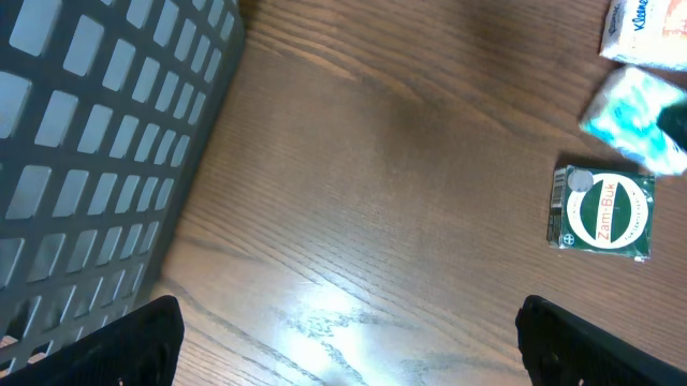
Operator: Depth reading at the spot at pixel (357, 292)?
Robot: 11.8 in
Operator: Work out how far the spot at pixel (669, 38) is from the camera's viewpoint.
Robot: 10.0 in
Operator: Would you say the spot at pixel (49, 353) is behind the spot at pixel (100, 314), depth-wise, from the camera's view? Yes or no?
Robot: no
Operator: Depth reading at the spot at pixel (497, 266)?
Robot: 11.3 in
Operator: Assess if the spot at pixel (370, 122) is at a larger distance from the camera than the spot at pixel (110, 93). Yes or no?
Robot: yes
Operator: The spot at pixel (49, 353) is how far from the spot at pixel (100, 314)?
Robot: 1.6 in
Operator: distance the spot at pixel (370, 122) and the spot at pixel (669, 38)
Robot: 9.0 in
